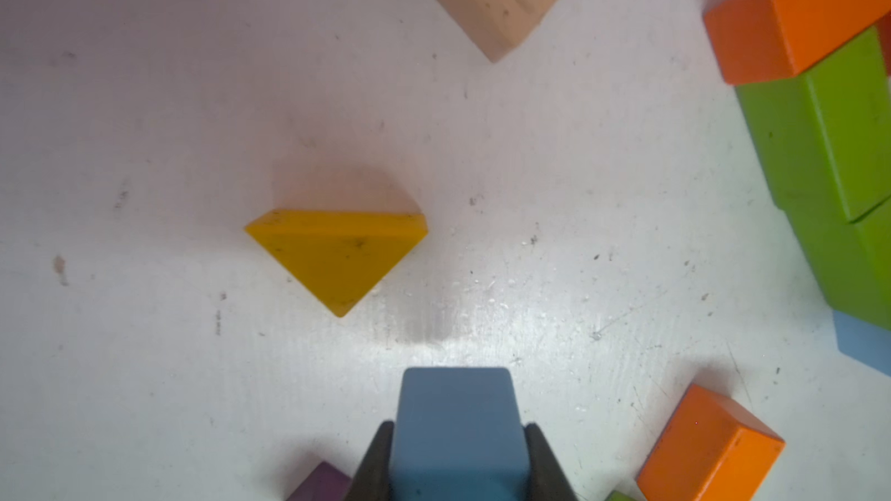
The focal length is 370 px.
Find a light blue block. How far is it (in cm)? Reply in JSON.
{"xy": [459, 450], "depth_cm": 7.9}
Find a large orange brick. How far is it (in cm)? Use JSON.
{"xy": [714, 454], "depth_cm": 16.5}
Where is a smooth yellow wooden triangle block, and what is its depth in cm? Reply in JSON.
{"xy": [337, 251], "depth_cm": 11.9}
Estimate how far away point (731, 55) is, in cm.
14.2
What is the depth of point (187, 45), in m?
0.126
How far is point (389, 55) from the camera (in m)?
0.134
